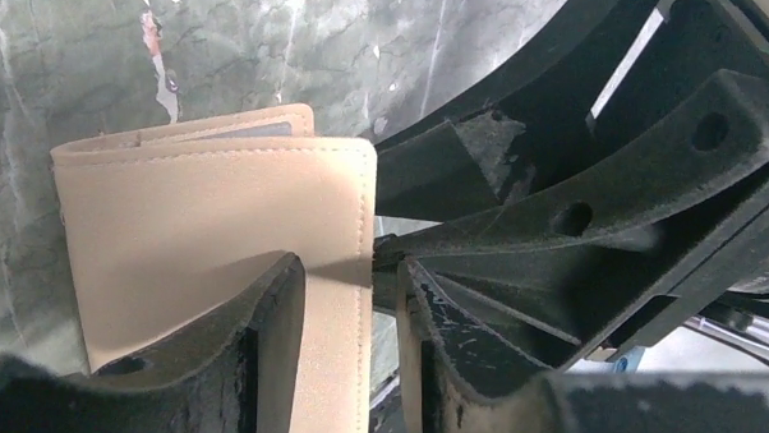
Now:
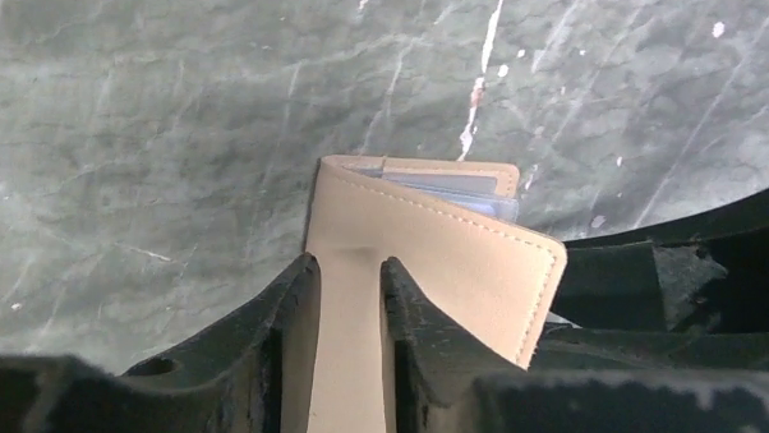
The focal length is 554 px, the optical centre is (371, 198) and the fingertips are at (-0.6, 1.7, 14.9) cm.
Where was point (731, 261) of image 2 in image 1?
[525, 114]
